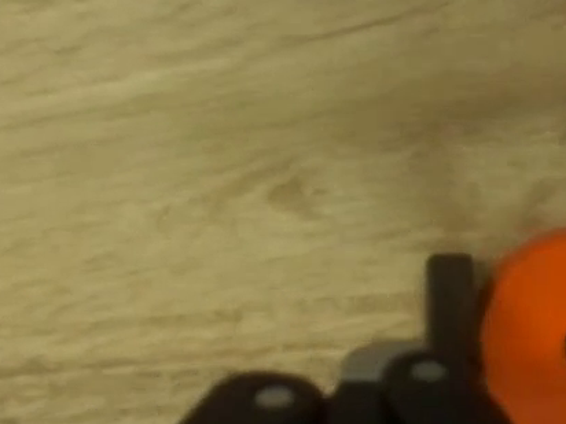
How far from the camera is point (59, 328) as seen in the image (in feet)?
0.595

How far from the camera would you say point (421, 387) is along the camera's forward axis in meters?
0.120

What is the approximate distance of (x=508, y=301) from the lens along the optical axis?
6.32 inches

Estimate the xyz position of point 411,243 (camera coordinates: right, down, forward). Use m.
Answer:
(0.022, 0.005, 0.168)

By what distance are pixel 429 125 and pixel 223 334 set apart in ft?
0.165

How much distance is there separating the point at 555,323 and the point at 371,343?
32 millimetres

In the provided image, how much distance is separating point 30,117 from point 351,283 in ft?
0.198

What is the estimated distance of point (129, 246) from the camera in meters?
0.177

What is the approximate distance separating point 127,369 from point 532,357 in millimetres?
70

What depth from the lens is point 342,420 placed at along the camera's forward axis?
4.82 inches

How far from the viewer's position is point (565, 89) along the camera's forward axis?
0.160m

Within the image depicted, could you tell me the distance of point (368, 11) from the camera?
6.45 inches

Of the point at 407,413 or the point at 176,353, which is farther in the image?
the point at 176,353

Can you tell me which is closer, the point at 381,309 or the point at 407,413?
the point at 407,413

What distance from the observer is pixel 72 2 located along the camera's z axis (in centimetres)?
17.2

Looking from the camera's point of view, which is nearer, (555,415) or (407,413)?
(407,413)

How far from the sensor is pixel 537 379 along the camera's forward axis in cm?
16.1

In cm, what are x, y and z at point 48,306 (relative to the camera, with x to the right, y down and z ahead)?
(-4.0, 1.6, 18.1)

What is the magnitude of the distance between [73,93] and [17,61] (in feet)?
0.035

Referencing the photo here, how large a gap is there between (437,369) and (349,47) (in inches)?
2.50

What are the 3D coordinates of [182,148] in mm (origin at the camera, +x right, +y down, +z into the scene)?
(-16, -11, 173)
